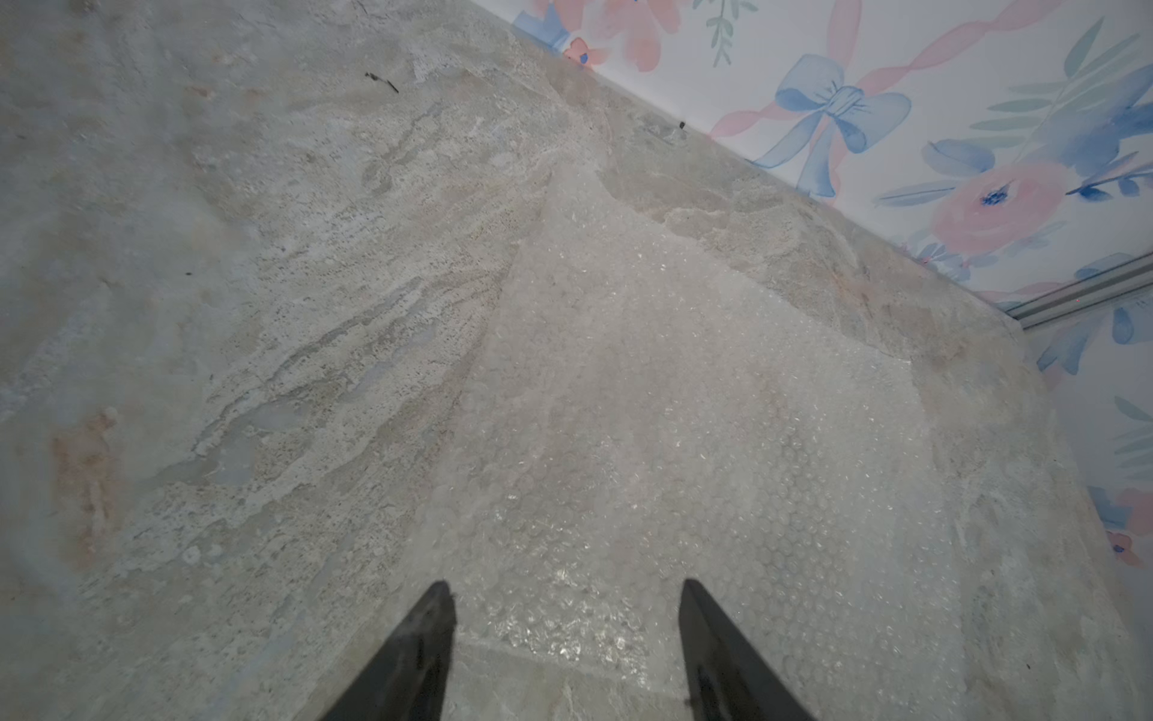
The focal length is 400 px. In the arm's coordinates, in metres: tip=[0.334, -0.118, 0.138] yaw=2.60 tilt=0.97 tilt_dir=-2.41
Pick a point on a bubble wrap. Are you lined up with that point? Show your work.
Bubble wrap: pixel (687, 407)
Spot straight below the gripper: (468, 583)
Gap right in the image ≈ 0.145 m
Gap up in the image ≈ 0.106 m
Image right, in the arm's axes = (cos(yaw), sin(yaw)) = (cos(2.60), sin(2.60)) = (-0.857, 0.516)
Image up, in the arm's axes = (-sin(yaw), cos(yaw)) = (-0.516, -0.857)
Move = gap right · image right + gap up · image up = 0.145 · (-0.857, 0.516) + 0.106 · (-0.516, -0.857) = (-0.179, -0.016) m
Goal = tip + move = (0.334, -0.118) + (-0.179, -0.016) = (0.155, -0.134) m
Length of the move = √((-0.179)² + (-0.016)²) = 0.180 m
Lined up (within 0.02 m)? 0.180 ≥ 0.02, so no
